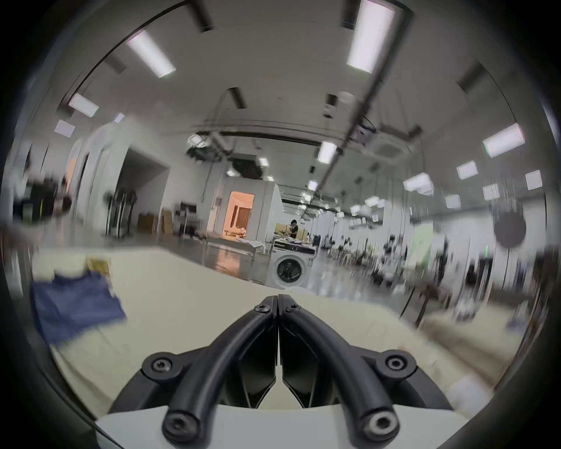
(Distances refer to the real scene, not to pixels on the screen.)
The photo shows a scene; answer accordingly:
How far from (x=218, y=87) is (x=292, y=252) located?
231.20 inches

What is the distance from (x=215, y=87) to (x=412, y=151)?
6.199 meters

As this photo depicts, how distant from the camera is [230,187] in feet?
23.773

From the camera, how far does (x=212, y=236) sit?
7.237 ft

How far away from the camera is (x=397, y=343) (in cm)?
51.9

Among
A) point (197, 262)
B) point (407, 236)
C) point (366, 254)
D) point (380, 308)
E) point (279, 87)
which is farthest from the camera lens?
point (366, 254)

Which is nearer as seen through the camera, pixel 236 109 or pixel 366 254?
pixel 236 109

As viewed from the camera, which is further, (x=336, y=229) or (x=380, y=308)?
(x=336, y=229)

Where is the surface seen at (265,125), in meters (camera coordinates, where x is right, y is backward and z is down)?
(-0.653, -6.168, -4.172)

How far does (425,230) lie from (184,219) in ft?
27.548

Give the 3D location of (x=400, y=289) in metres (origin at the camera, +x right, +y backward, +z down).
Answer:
(3.116, -3.397, 1.685)

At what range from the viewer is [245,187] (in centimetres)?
728.8

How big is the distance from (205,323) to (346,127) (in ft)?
22.599

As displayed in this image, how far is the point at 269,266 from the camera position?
2235 millimetres

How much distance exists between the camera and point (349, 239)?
842.1cm

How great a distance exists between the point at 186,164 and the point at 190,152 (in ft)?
2.185

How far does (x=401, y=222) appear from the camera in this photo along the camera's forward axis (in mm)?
6069

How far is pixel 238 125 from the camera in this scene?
6144 millimetres

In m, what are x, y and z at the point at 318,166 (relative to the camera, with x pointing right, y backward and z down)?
(2.187, -9.054, -3.390)

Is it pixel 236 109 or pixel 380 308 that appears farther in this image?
pixel 236 109

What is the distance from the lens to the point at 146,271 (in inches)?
28.17

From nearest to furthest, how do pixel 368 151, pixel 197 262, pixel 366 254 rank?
pixel 197 262 → pixel 368 151 → pixel 366 254

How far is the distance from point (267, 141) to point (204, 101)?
12.324ft
